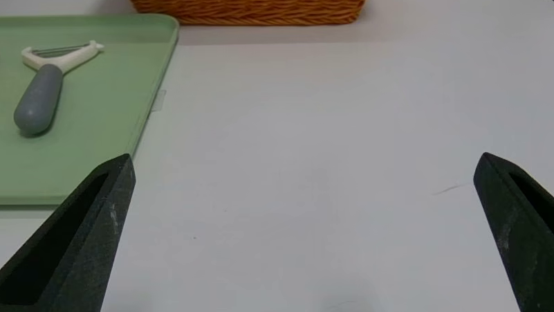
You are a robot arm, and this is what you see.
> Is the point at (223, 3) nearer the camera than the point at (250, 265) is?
Nope
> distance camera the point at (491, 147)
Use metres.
Around 0.304 m
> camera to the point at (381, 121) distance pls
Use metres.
Around 0.329 m
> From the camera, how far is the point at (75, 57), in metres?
Around 0.389 m
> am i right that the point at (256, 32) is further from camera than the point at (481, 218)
Yep
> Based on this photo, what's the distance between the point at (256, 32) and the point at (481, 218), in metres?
Around 0.285 m
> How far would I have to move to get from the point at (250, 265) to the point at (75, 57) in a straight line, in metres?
Around 0.269 m
